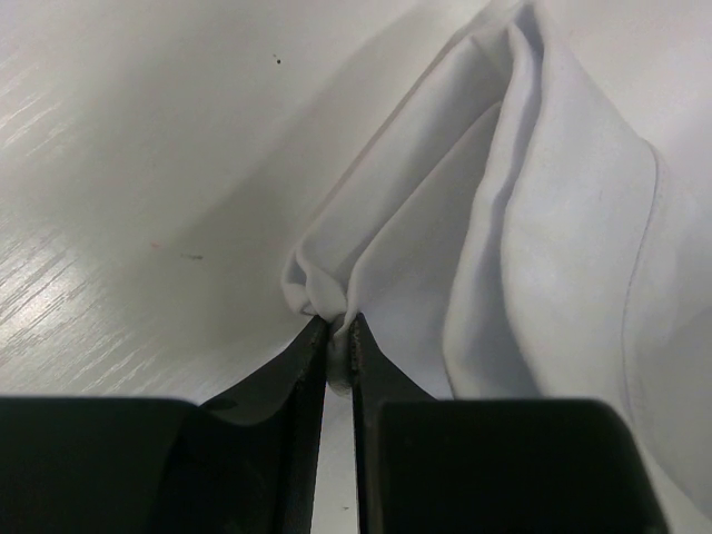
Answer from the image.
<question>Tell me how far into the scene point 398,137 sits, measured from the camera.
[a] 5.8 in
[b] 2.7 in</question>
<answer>a</answer>
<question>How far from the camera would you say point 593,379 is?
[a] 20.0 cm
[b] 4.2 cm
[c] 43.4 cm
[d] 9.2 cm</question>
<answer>a</answer>
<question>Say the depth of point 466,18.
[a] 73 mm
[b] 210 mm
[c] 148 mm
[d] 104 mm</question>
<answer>c</answer>
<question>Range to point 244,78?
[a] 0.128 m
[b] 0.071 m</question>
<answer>a</answer>
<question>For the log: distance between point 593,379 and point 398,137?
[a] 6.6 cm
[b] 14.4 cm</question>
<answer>b</answer>
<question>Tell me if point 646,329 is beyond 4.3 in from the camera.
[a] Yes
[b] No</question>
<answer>a</answer>
